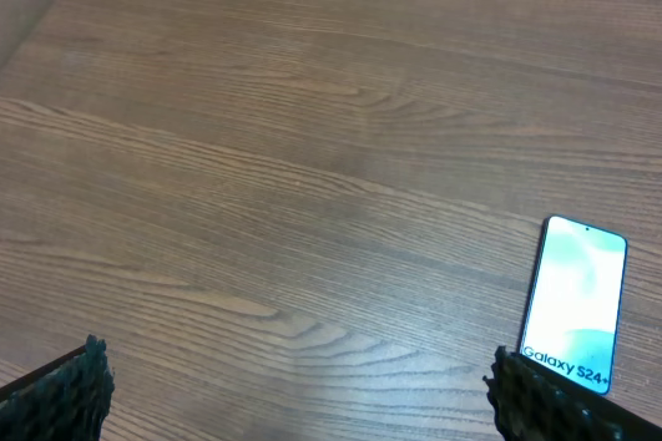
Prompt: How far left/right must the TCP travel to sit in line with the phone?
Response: 10.2 in right

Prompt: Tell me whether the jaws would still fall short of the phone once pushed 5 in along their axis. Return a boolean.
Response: true

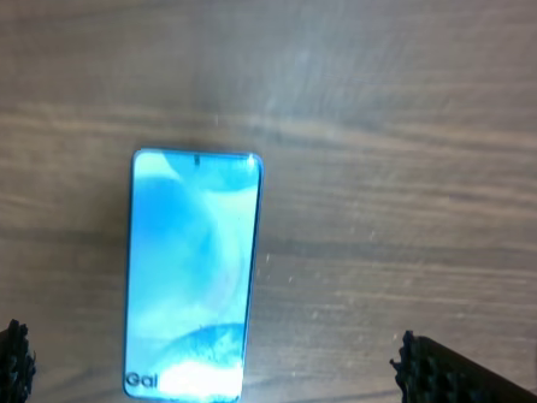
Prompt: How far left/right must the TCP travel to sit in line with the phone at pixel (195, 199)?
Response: 0.5 in left

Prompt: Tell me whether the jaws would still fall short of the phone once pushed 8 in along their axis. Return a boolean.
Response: false

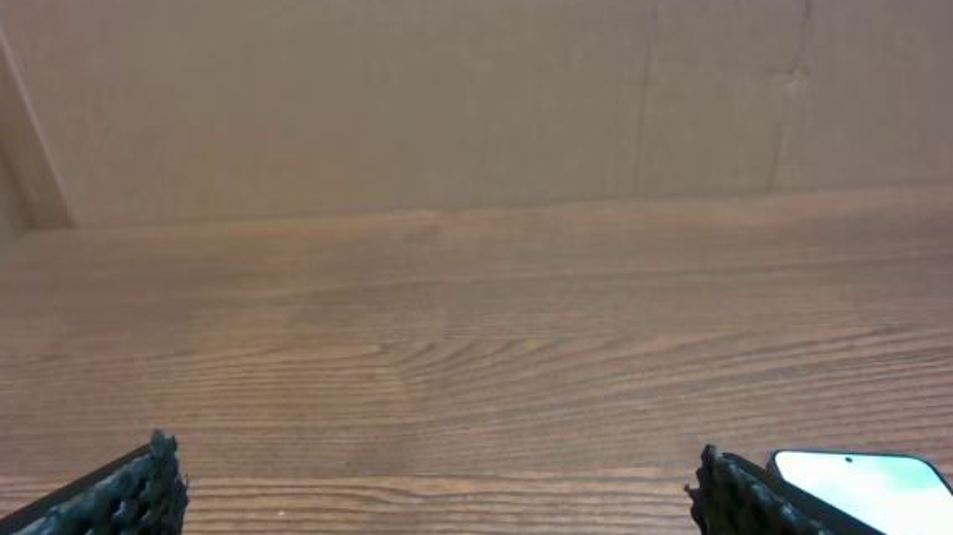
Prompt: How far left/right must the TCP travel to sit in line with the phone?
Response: 8.4 in right

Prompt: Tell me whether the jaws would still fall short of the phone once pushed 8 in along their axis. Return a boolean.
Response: false

